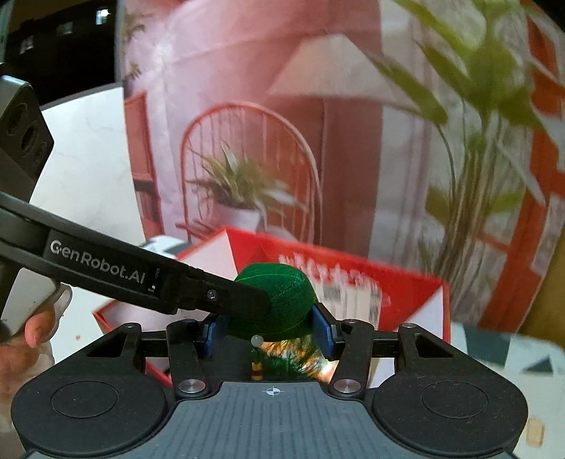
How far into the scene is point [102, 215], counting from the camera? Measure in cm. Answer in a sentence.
The distance from the camera to point [102, 215] is 104.1cm.
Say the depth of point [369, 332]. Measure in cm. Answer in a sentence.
Seen from the camera, point [369, 332] lies at a depth of 8.6cm.
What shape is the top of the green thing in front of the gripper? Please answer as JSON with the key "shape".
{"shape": "rounded"}
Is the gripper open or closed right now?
It looks at least partly open, with its two black sides apart.
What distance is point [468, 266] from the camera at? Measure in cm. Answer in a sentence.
Seen from the camera, point [468, 266] lies at a depth of 39.3cm.
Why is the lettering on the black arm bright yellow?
The lettering on the black arm is actually white, not yellow.
